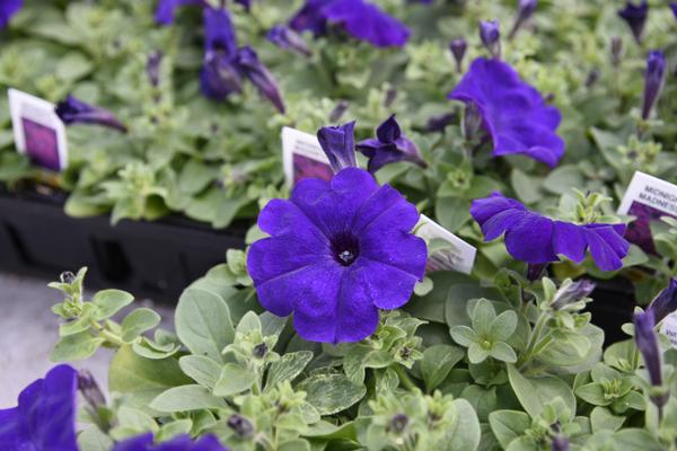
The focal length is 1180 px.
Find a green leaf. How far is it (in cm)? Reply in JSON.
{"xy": [143, 376], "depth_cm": 51.2}
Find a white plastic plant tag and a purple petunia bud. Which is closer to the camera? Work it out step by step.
White plastic plant tag: at (37, 131), depth ≈ 64.9 cm
Purple petunia bud: at (650, 352), depth ≈ 43.0 cm
Compare the depths: 43.0 < 64.9
Closer to the camera: purple petunia bud
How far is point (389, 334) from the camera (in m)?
0.490
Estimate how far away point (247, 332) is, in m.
0.490
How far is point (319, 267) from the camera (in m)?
0.492
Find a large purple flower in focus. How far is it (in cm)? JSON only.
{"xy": [337, 256], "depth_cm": 50.3}
